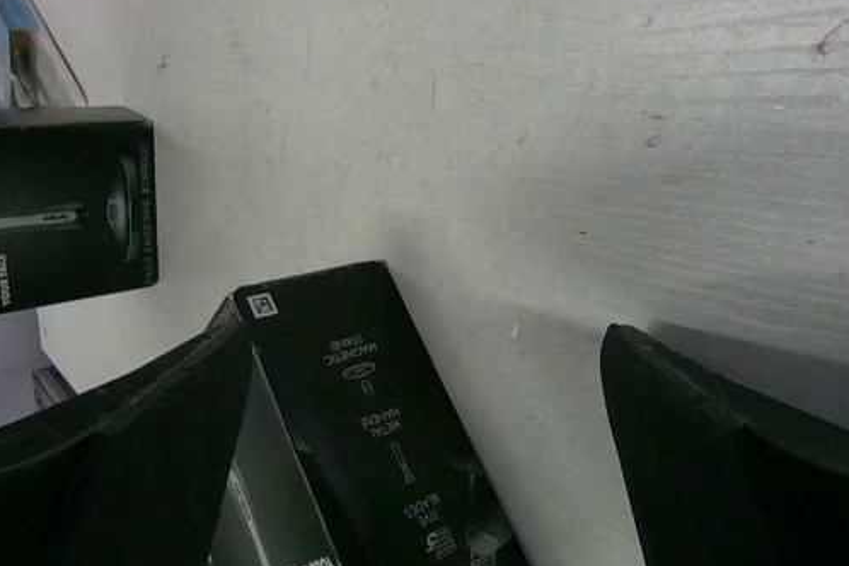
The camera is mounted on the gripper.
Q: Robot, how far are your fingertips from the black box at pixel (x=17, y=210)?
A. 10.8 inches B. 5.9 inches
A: A
